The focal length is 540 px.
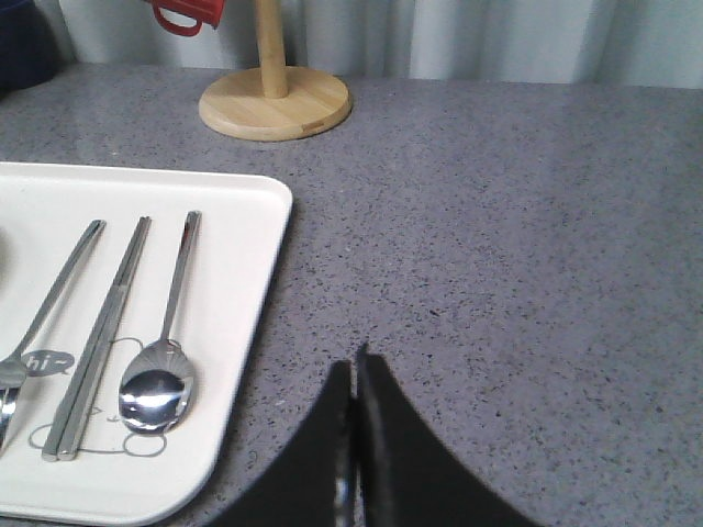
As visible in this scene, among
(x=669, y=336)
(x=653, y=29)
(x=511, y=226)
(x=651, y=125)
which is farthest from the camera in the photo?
(x=653, y=29)

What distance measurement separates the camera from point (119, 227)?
0.393 m

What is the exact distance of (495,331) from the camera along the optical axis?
1.055ft

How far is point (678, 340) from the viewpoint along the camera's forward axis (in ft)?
1.037

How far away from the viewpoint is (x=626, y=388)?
291 mm

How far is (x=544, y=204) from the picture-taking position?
16.48 inches

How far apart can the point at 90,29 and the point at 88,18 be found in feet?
0.038

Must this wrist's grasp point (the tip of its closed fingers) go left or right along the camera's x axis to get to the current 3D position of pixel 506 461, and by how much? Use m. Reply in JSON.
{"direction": "right", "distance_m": 0.073}

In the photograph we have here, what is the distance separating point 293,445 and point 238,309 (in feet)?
0.852

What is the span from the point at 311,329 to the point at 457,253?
12.1 centimetres

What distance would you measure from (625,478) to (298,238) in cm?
24.1

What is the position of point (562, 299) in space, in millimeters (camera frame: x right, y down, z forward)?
(135, 30, 342)

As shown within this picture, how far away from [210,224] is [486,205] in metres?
0.209

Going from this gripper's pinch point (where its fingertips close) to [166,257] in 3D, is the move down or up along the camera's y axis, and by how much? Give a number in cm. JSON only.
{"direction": "up", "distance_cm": 2.7}

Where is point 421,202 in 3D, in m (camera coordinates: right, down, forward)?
(0.057, -0.038, 0.421)

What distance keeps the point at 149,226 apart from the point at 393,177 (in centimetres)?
19.4

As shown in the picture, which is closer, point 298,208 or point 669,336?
point 669,336

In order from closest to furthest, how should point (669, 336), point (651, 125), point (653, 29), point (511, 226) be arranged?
point (669, 336)
point (511, 226)
point (651, 125)
point (653, 29)

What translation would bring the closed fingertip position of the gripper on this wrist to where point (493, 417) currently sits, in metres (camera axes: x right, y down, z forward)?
(0.071, 0.053, 0.161)

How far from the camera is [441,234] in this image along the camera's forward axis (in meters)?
0.391

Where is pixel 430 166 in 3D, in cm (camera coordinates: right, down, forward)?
(7.0, -7.2, 46.1)

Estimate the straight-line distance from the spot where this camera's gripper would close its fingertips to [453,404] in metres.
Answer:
0.181

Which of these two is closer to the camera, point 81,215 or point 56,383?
point 56,383

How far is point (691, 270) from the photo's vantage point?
36.2 centimetres

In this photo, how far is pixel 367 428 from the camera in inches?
3.45

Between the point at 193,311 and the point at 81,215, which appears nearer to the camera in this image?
the point at 193,311

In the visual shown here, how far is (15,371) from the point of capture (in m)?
0.298
